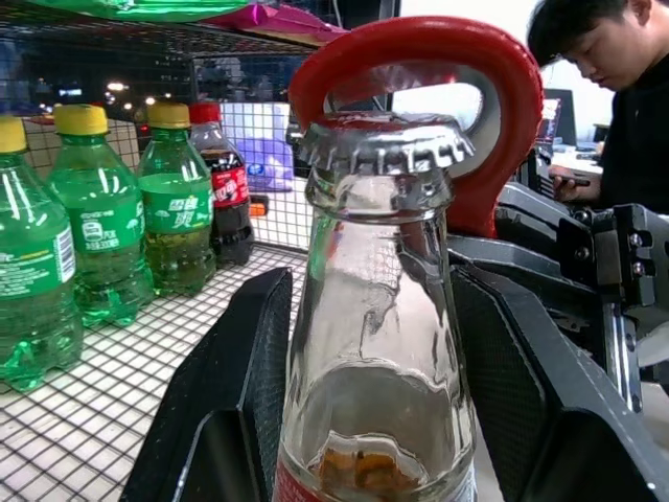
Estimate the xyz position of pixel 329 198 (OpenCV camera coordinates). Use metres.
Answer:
(-0.001, -0.010, 0.080)

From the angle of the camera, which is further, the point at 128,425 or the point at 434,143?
the point at 128,425

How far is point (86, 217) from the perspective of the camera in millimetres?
279

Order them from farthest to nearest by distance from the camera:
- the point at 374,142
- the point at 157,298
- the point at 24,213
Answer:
the point at 157,298, the point at 24,213, the point at 374,142

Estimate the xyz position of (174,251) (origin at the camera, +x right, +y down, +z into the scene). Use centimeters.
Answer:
(-13.8, -0.1, 35.1)

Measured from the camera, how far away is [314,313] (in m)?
0.083

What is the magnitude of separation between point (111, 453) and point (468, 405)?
215 mm

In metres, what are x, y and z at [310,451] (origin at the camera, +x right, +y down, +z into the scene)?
(-0.005, 0.043, 0.088)

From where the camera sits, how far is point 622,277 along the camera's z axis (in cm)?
13.0

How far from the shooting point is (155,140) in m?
0.332

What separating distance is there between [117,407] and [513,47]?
0.277m

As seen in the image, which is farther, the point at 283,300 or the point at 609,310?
the point at 609,310

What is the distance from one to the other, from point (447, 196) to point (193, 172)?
301 mm

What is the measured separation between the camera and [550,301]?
137 millimetres

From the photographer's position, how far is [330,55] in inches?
2.94

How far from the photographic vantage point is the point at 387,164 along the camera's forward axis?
0.071 meters

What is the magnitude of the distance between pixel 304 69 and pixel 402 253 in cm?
4.0

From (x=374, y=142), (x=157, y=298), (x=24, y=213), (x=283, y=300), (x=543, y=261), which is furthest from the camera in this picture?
(x=157, y=298)

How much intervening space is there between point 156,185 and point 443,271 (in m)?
0.304

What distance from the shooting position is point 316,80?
0.258 feet

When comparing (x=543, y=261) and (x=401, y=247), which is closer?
(x=401, y=247)

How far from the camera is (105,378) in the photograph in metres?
0.272

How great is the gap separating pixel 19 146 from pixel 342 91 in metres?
0.231
